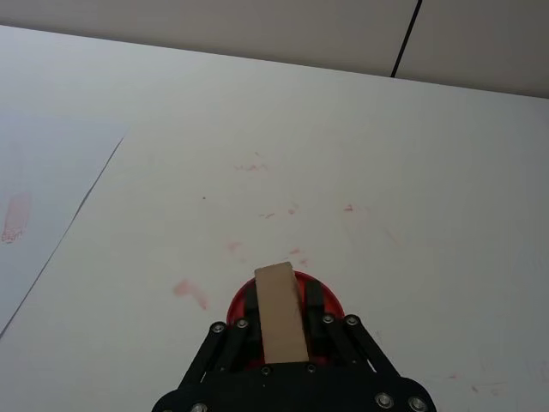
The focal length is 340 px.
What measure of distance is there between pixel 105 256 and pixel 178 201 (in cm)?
6.2

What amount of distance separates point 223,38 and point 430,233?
301 mm

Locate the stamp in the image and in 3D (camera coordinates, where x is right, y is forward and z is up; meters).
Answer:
(280,330), at (0.003, 0.141, -0.052)

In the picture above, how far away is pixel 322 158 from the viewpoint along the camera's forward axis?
0.291 meters

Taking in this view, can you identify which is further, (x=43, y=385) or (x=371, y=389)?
(x=43, y=385)

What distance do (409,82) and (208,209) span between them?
27.6 centimetres

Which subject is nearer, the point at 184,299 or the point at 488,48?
the point at 184,299

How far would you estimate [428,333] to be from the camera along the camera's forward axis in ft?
0.652

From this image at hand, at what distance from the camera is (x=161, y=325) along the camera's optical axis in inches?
7.39

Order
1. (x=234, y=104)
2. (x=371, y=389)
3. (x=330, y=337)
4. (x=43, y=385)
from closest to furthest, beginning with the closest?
(x=371, y=389)
(x=330, y=337)
(x=43, y=385)
(x=234, y=104)

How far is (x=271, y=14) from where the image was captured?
355 millimetres

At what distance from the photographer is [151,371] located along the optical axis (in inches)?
6.77

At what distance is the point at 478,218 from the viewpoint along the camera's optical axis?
26.4cm

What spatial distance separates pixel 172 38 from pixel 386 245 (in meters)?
0.326

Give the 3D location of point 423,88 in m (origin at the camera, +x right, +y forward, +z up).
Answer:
(0.166, 0.370, 0.130)

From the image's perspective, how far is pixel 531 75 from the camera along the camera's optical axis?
38.4 cm

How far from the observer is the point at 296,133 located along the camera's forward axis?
30.7cm

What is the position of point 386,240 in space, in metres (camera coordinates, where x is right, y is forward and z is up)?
(0.081, 0.242, -0.025)
